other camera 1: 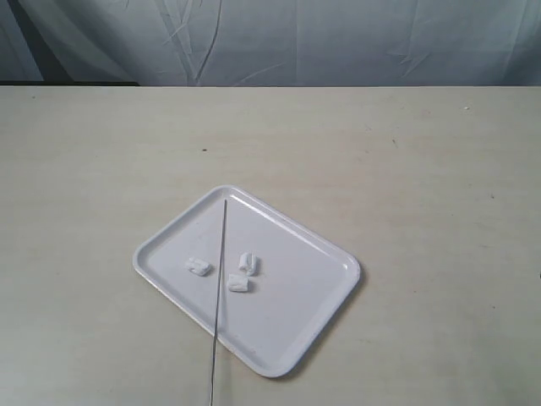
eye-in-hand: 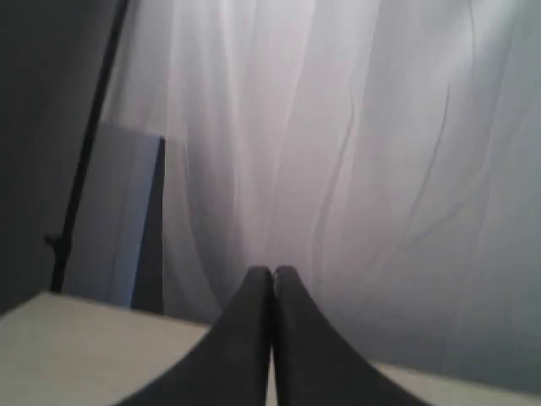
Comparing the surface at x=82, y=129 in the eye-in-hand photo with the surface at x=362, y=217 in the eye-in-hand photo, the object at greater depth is the surface at x=82, y=129 in the eye-in-hand photo.
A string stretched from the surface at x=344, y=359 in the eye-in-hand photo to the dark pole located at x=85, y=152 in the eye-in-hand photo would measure 33.6 in.
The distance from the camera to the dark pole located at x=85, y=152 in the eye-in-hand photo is 32.8 in.
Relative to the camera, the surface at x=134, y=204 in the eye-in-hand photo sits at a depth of 43.9 in.
